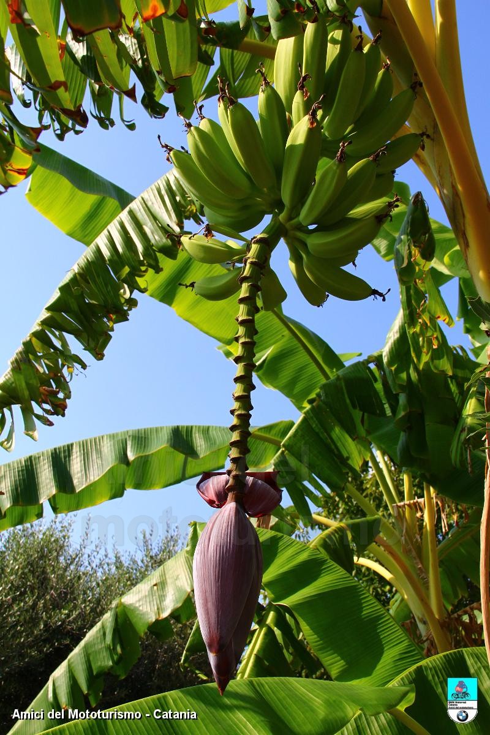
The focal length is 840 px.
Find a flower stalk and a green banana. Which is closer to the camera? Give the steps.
Flower stalk: at (246, 353), depth ≈ 97.8 cm
Green banana: at (301, 159), depth ≈ 120.9 cm
Compare the depths: 97.8 < 120.9
Closer: flower stalk
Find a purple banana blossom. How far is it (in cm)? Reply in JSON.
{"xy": [227, 587], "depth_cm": 89.6}
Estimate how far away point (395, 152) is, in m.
1.47
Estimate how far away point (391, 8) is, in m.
1.55
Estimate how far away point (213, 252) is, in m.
1.40
